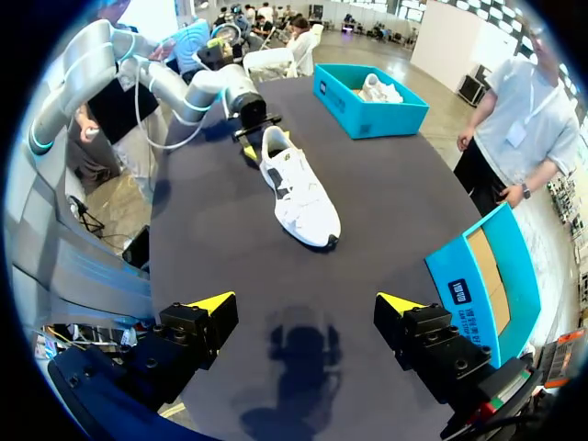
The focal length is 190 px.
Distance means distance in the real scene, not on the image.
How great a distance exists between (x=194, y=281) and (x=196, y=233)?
114mm

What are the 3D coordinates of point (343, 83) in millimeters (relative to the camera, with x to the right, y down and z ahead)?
(161, -639, 681)

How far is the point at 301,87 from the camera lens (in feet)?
2.369

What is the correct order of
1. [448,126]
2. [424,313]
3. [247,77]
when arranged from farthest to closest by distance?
[448,126] > [247,77] > [424,313]

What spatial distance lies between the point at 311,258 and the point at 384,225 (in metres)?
0.189

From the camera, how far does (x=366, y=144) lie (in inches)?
21.66

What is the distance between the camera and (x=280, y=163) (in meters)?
0.383

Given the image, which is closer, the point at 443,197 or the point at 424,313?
the point at 424,313

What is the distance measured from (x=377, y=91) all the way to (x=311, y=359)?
2.813 feet

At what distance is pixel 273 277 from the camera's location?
0.370 metres

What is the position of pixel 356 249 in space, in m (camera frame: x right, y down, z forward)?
(0.107, 0.050, 0.402)

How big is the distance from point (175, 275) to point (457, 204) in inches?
31.55

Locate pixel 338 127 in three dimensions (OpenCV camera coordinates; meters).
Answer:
(0.106, -0.331, 0.583)

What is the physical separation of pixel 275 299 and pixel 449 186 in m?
0.612

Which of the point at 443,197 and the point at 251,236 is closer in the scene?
the point at 251,236

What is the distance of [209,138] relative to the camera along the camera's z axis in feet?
1.810

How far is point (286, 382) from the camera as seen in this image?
27.8 centimetres

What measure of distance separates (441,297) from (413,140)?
54.6 centimetres

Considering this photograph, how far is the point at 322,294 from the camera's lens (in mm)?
359

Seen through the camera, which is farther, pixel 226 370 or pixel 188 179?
pixel 188 179

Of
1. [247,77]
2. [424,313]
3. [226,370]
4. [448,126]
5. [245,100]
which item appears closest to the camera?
[424,313]

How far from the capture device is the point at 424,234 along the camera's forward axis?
0.422 metres

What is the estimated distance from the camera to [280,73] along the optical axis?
1.722 meters
